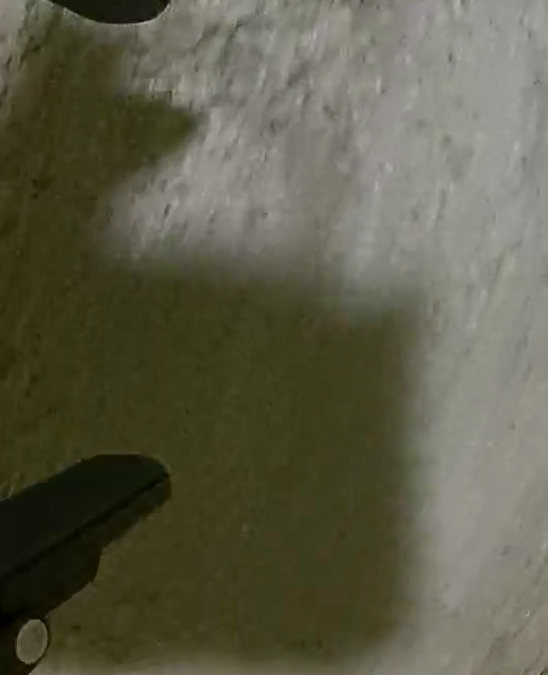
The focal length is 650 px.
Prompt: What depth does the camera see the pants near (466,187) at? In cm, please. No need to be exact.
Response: 18 cm

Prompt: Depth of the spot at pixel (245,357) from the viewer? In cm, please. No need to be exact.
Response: 17 cm

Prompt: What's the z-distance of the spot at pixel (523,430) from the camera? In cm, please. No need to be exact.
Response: 18 cm

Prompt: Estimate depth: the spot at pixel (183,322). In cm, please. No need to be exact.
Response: 17 cm

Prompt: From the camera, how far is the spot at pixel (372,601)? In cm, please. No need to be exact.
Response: 18 cm

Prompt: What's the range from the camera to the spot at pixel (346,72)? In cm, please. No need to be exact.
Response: 17 cm

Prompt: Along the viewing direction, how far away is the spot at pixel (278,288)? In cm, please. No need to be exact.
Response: 17 cm

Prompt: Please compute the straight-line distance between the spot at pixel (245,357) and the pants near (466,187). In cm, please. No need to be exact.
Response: 8 cm

